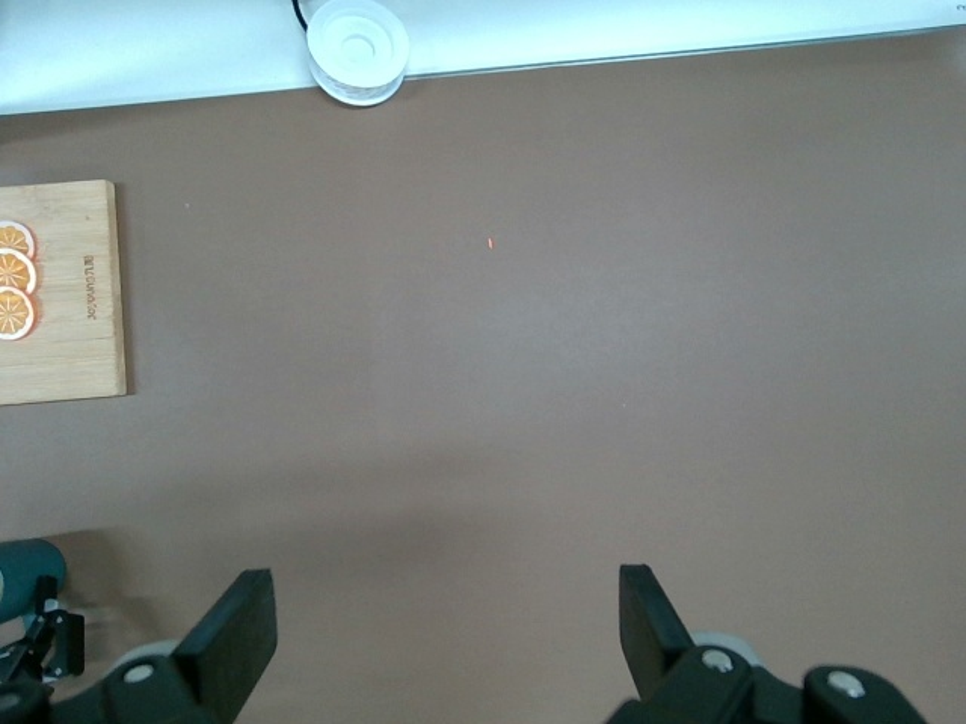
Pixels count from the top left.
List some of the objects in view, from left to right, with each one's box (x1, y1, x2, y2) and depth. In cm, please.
wooden cutting board: [0, 181, 125, 404], 62.1 cm
orange slice: [0, 287, 35, 341], 62.0 cm
orange slice: [0, 249, 36, 294], 62.0 cm
orange slice: [0, 220, 35, 259], 62.1 cm

